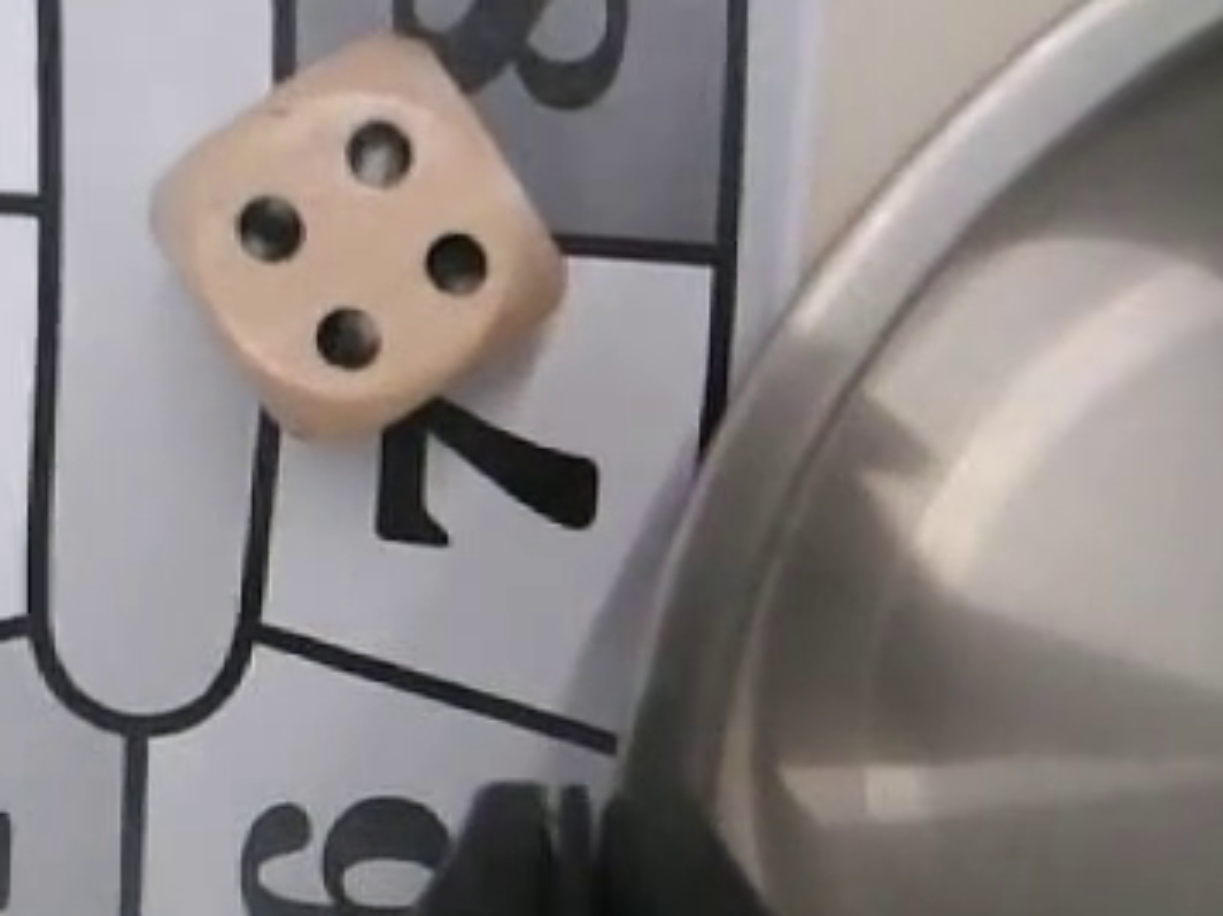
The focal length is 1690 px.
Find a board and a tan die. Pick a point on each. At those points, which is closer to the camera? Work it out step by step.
Board: at (46, 714), depth ≈ 17.8 cm
Tan die: at (353, 232), depth ≈ 14.5 cm
Comparison: 14.5 < 17.8
Answer: tan die
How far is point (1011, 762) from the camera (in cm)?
18.4
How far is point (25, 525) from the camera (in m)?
0.175
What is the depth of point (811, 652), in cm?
18.0
